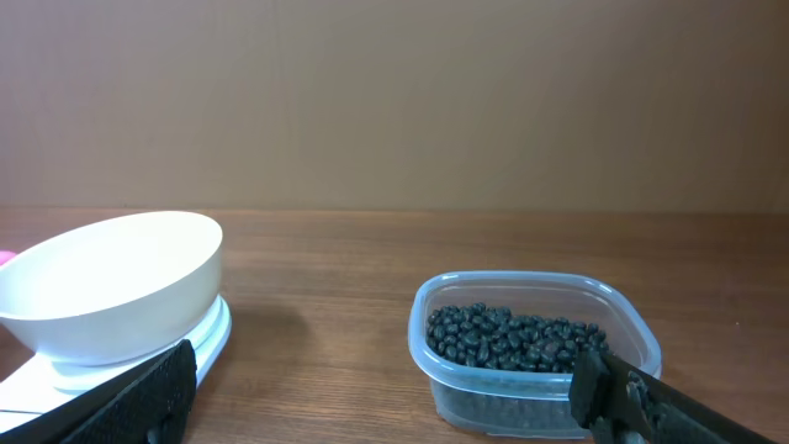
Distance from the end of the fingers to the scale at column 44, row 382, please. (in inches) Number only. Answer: 14.2
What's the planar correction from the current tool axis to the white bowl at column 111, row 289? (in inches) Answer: left: 10.4, down: 5.6
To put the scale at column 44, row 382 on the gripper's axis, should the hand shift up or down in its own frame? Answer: down
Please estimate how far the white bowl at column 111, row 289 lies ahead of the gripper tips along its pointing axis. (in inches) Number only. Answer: 9.4
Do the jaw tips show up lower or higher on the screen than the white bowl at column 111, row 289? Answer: lower
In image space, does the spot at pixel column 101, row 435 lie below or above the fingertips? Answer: below
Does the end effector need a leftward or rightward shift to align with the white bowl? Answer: left
